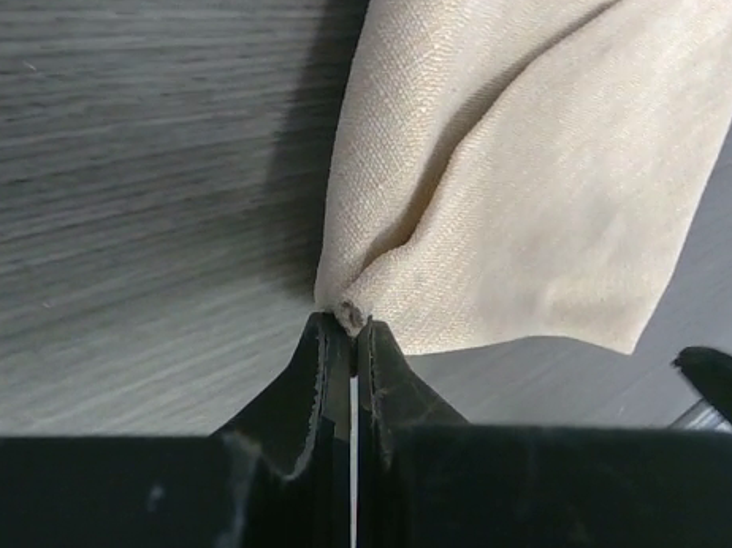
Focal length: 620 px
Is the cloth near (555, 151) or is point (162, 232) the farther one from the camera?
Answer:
Comparing point (162, 232) and the cloth near (555, 151), the more distant object is the cloth near (555, 151).
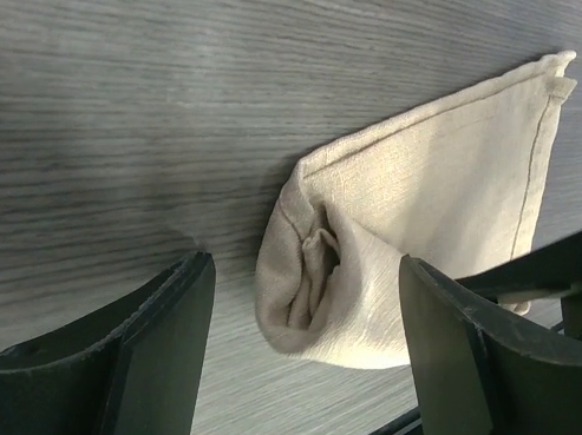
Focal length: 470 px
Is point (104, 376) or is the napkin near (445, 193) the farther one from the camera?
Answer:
Comparing the napkin near (445, 193) and point (104, 376), the more distant object is the napkin near (445, 193).
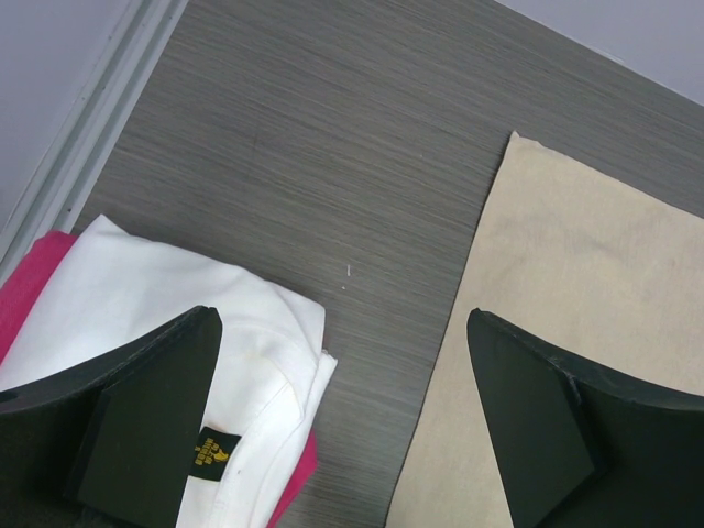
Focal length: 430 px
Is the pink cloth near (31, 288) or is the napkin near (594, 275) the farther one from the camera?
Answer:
Comparing the napkin near (594, 275) and the pink cloth near (31, 288), the more distant object is the napkin.
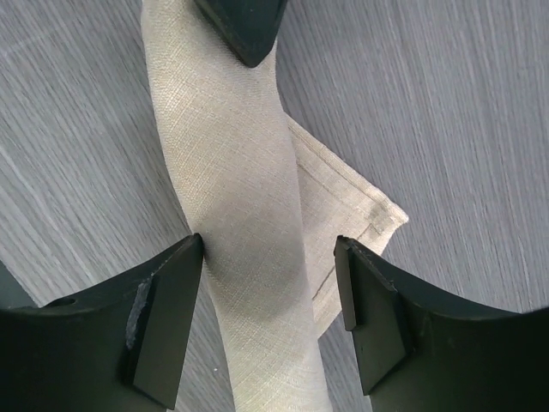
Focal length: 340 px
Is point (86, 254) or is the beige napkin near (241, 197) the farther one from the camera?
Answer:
Comparing the beige napkin near (241, 197) and point (86, 254), the more distant object is point (86, 254).
